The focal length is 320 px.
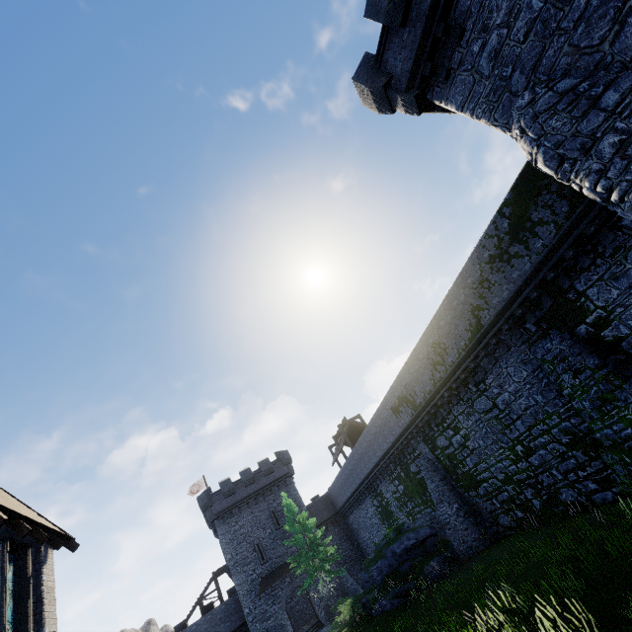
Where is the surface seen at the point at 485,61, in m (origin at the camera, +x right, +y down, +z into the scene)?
(5.09, -7.64, 9.50)

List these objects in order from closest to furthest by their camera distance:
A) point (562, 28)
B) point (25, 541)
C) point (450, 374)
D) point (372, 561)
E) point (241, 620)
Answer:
1. point (562, 28)
2. point (25, 541)
3. point (450, 374)
4. point (372, 561)
5. point (241, 620)

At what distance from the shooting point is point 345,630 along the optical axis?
72.2 ft

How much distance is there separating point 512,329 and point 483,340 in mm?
1463

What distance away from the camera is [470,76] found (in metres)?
9.97

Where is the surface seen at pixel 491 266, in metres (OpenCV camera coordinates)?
(7.68, -2.18, 13.84)

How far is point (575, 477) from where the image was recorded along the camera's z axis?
45.3 feet

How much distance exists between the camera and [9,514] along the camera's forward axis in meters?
9.89

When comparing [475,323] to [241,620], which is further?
[241,620]

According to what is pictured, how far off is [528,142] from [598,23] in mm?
2527

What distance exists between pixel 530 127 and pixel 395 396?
17.7 m

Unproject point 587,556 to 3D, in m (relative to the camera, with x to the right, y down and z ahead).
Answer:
(8.22, 7.29, 9.58)

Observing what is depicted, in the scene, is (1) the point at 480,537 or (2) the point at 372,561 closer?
(1) the point at 480,537

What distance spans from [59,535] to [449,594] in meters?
17.4

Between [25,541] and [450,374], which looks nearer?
[25,541]

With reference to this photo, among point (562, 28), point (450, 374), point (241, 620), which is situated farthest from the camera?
point (241, 620)

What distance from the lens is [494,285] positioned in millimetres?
13984

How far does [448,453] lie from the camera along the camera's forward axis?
20.3m

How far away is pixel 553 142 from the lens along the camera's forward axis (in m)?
8.12

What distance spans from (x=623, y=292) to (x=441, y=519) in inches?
674

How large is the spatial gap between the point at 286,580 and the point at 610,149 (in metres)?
42.2

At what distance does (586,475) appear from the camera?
13.4 m

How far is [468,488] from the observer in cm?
1962
